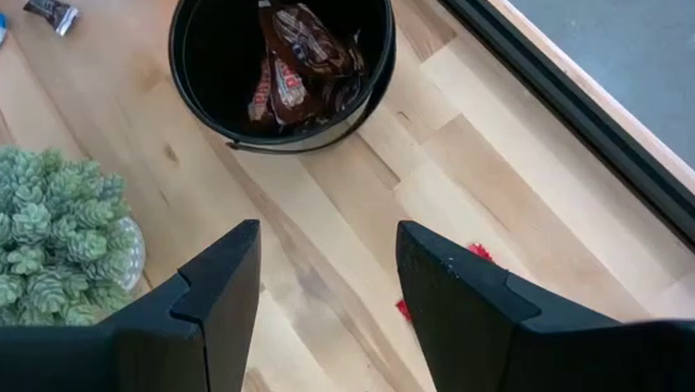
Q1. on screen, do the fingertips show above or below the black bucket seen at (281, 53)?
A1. below

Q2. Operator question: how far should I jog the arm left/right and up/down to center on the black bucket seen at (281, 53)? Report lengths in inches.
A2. left 1.0 inches and up 1.3 inches

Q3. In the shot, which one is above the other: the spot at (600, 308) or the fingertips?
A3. the fingertips

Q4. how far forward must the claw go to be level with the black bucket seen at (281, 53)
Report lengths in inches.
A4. 9.2 inches

